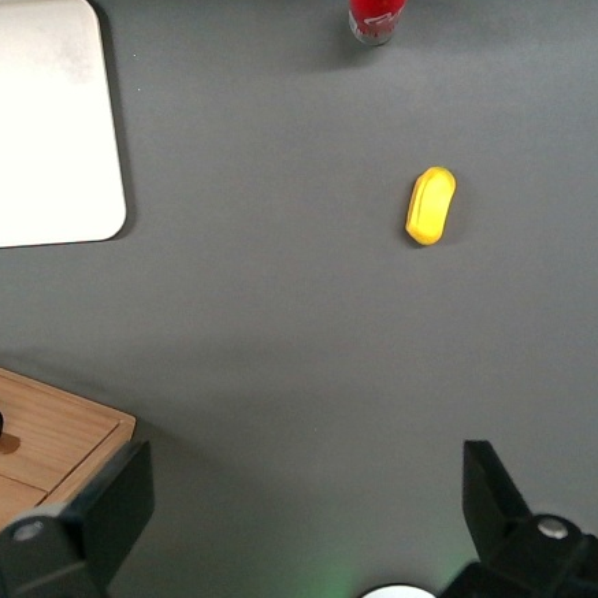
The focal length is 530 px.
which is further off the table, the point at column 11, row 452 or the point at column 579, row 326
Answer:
The point at column 11, row 452 is higher.
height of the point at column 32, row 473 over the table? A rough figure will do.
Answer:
It's 0.15 meters up.
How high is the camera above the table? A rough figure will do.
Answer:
It's 0.60 meters up.
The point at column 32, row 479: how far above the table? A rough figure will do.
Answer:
It's 0.15 meters up.
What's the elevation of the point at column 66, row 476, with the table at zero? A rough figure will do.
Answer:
It's 0.14 meters up.
